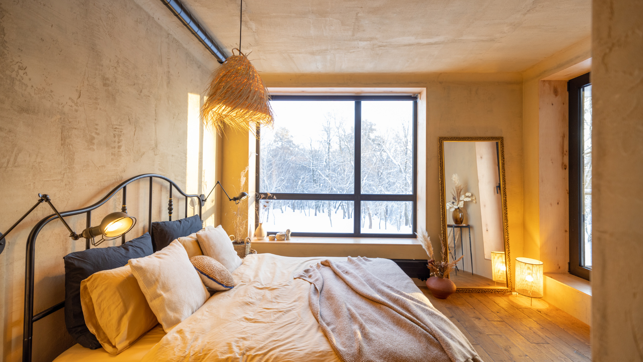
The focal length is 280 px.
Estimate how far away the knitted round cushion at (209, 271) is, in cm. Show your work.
Edges: (202, 255), (224, 290)
Physical span ≈ 28.6 cm
Span in pixels = √((224 − 202)² + (290 − 255)²) = 41 px
Depth = focal length × physical span / span in pixels = 280 × 28.6 / 41 = 195.3 cm
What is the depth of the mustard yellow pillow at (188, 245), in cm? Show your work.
Edges: (181, 236), (189, 258)
Physical span ≈ 18.3 cm
Span in pixels = √((189 − 181)² + (258 − 236)²) = 23 px
Depth = focal length × physical span / span in pixels = 280 × 18.3 / 23 = 222.8 cm
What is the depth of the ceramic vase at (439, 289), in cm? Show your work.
Edges: (427, 286), (456, 287)
Physical span ≈ 32.4 cm
Span in pixels = √((456 − 427)² + (287 − 286)²) = 29 px
Depth = focal length × physical span / span in pixels = 280 × 32.4 / 29 = 312.8 cm
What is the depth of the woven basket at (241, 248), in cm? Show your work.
Edges: (248, 237), (239, 257)
Physical span ≈ 25.8 cm
Span in pixels = √((248 − 239)² + (257 − 237)²) = 22 px
Depth = focal length × physical span / span in pixels = 280 × 25.8 / 22 = 328.4 cm
